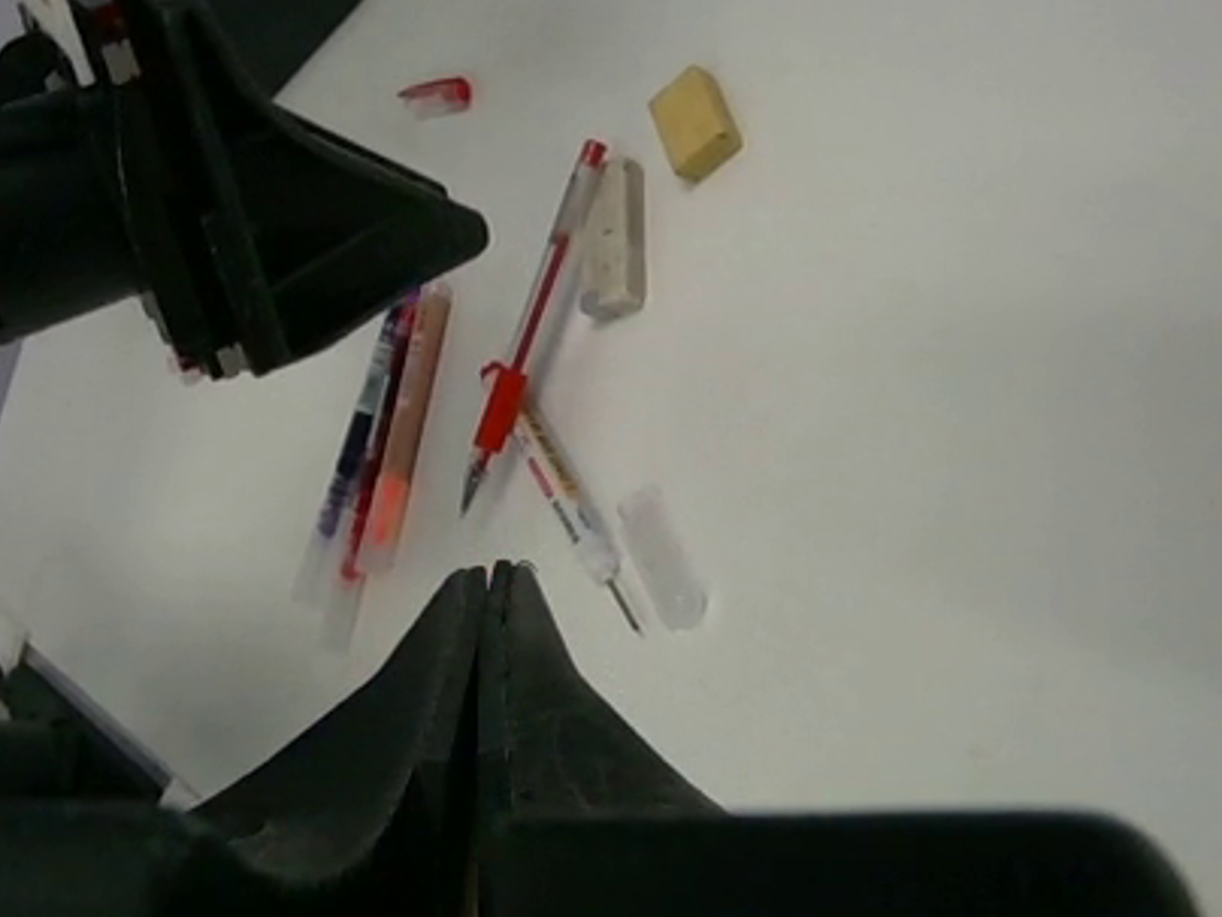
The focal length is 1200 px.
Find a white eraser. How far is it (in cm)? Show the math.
Position in the image: (612, 234)
Edge pixels: (614, 158), (614, 319)
Apparent span = 319 - 158 = 161 px
True span ≈ 5.7 cm
Depth = focal length × true span / apparent span = 1200 × 5.7 / 161 = 42.5 cm
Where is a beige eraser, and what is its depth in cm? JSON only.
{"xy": [700, 137], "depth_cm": 38.2}
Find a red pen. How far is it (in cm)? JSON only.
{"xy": [512, 376], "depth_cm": 41.4}
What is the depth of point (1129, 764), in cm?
26.0
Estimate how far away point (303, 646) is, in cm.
49.4
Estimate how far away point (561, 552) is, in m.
0.40
